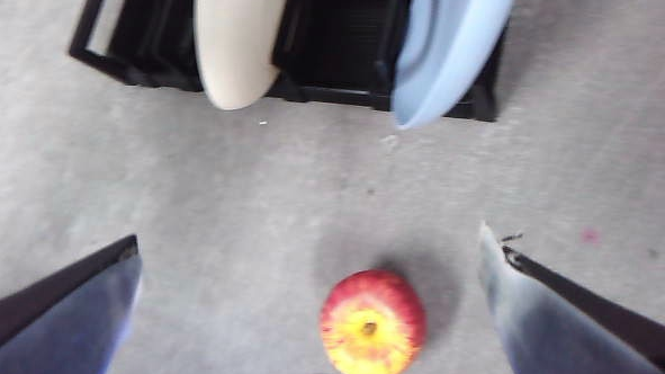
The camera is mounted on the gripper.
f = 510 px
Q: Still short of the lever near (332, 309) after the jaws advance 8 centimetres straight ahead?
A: lever not visible
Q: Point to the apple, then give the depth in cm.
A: (373, 324), 33 centimetres
